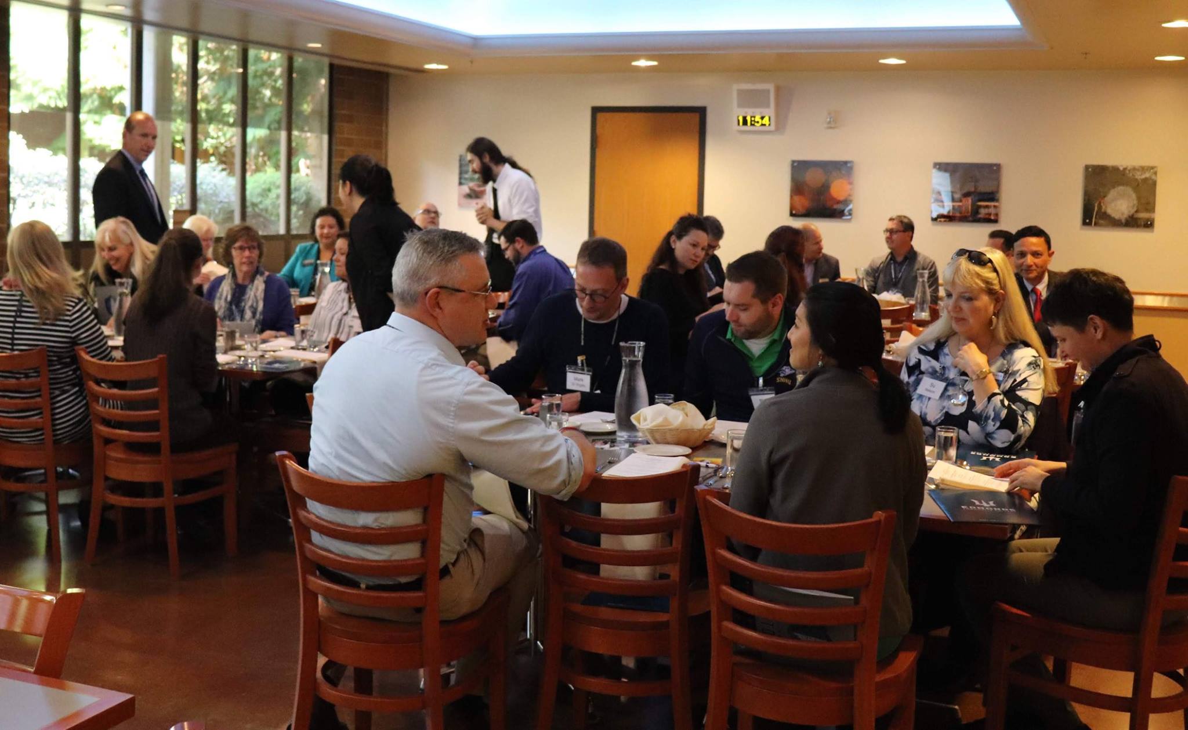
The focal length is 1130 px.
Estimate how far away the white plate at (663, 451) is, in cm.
341.6
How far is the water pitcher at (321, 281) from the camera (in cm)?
683.2
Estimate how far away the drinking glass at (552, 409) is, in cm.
366.4
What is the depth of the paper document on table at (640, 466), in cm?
319.7
